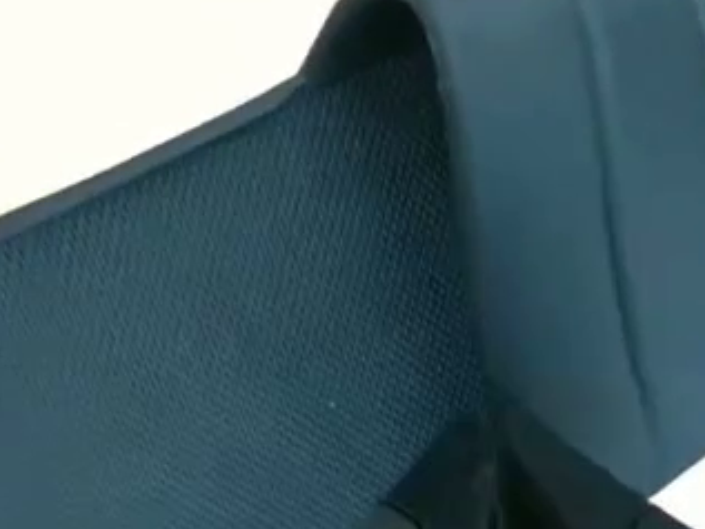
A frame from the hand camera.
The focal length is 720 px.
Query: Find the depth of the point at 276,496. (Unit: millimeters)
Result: about 136 mm
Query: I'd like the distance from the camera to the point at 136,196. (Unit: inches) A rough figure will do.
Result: about 5 in
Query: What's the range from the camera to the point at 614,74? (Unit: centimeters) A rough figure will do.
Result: about 13 cm
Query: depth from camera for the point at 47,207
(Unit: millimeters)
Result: about 130 mm
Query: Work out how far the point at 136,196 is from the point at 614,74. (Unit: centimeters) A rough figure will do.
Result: about 9 cm
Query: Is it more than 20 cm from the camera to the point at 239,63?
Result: no
